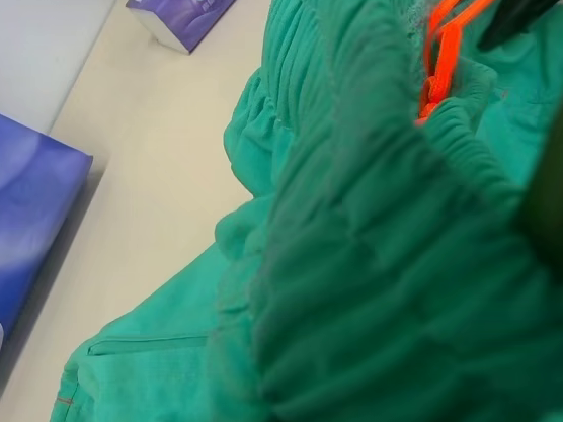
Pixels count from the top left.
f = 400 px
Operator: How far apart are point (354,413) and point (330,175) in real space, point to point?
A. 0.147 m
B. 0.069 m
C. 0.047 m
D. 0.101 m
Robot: C
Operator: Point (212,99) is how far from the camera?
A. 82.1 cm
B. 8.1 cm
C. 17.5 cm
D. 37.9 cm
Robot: D
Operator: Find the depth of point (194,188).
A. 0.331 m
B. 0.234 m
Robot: A
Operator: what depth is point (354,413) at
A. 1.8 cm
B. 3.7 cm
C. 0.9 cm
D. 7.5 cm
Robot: D
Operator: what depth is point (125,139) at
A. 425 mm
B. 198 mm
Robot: A
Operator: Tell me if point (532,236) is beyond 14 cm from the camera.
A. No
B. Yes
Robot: A
